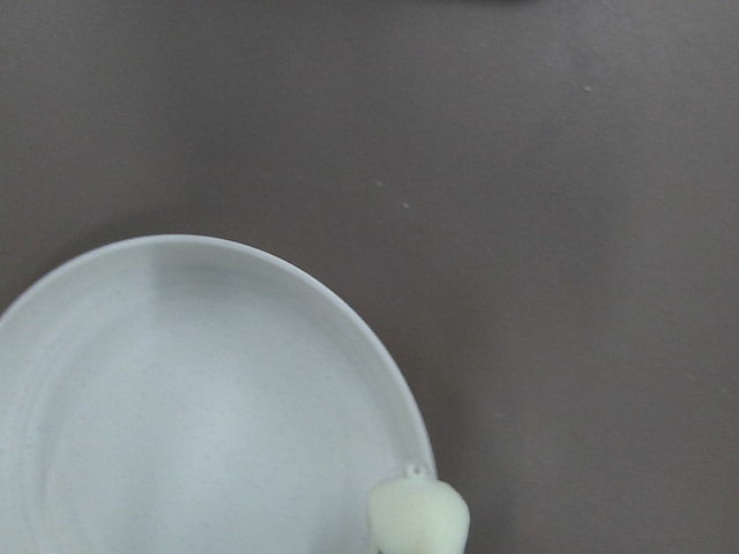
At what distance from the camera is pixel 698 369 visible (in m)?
0.210

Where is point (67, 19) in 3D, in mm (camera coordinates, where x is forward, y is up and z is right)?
(245, 118, -140)

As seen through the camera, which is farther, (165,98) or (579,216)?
(165,98)

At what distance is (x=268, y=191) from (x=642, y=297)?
0.161 metres

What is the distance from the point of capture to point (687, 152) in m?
0.213

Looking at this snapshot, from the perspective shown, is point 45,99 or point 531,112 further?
point 45,99

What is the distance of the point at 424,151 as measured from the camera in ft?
0.739

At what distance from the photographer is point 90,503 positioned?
233mm

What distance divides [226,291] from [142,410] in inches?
2.55

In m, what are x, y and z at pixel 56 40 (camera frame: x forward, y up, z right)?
(0.245, 0.108, -0.145)

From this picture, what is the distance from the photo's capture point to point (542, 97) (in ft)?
0.721

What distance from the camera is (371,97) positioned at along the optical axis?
228 mm

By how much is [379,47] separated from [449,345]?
5.12 inches

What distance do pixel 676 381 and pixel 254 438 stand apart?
6.80 inches

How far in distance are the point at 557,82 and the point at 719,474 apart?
0.169m

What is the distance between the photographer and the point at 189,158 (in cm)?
23.7

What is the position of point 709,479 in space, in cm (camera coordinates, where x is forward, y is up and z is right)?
(20.8, -8.0, 13.3)

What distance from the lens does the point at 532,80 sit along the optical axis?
8.68 inches

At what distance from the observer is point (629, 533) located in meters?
0.211

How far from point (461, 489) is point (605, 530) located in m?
0.059

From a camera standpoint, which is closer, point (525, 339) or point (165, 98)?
point (525, 339)
